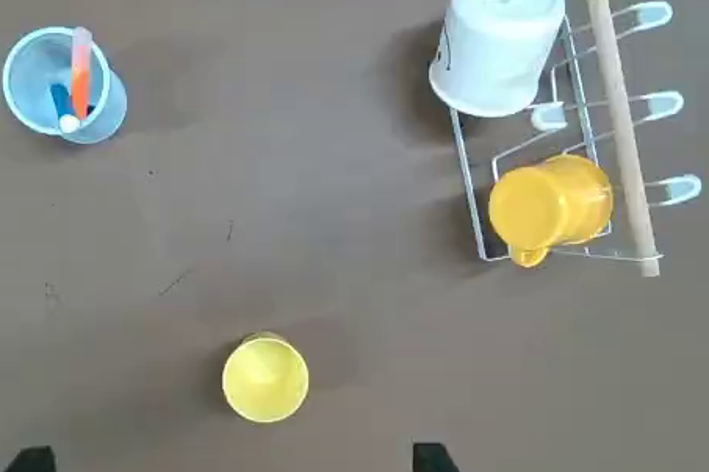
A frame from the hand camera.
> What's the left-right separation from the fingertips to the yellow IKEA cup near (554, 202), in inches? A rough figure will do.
right by 9
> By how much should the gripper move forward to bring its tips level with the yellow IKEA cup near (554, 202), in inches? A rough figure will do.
12
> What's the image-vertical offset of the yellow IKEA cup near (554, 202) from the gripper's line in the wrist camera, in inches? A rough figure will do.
up by 2
